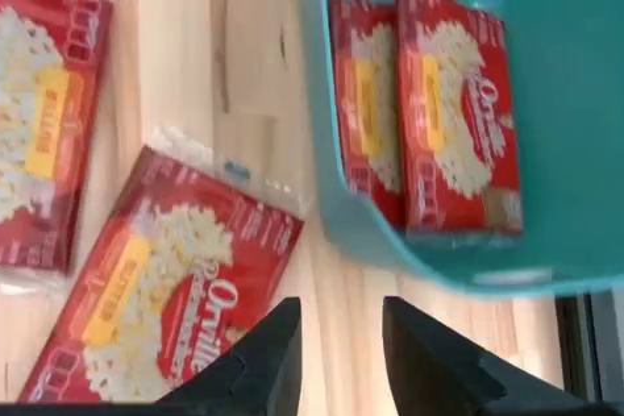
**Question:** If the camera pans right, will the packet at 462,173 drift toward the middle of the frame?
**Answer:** Yes.

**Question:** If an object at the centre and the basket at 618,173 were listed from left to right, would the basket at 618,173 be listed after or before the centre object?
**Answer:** After.

